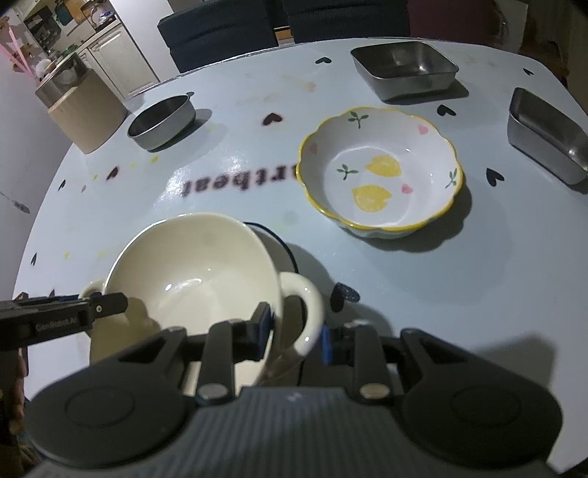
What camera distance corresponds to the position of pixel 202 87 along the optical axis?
1.429 ft

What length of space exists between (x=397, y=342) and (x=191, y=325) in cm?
16.6

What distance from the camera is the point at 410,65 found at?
331mm

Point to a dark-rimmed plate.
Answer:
(282, 246)

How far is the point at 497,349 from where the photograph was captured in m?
0.17

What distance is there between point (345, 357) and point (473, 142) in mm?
310

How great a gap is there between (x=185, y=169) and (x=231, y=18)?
26.87 inches

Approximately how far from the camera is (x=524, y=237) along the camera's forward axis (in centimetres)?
20.4

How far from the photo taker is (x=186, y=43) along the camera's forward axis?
0.69m

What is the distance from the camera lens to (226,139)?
13.59 inches

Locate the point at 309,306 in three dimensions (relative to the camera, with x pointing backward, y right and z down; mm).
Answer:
(-134, 7, 28)

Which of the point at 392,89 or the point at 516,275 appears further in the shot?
the point at 392,89

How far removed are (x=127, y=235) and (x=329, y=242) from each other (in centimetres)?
26.4

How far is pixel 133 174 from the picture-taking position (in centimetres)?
37.1

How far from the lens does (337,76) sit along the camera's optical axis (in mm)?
360

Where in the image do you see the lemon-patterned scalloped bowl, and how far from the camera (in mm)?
(382, 173), 255 mm

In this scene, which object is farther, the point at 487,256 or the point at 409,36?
the point at 409,36

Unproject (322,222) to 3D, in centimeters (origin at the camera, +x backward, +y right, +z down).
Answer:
(-26.1, 2.7, -2.6)

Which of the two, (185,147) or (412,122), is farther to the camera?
(185,147)
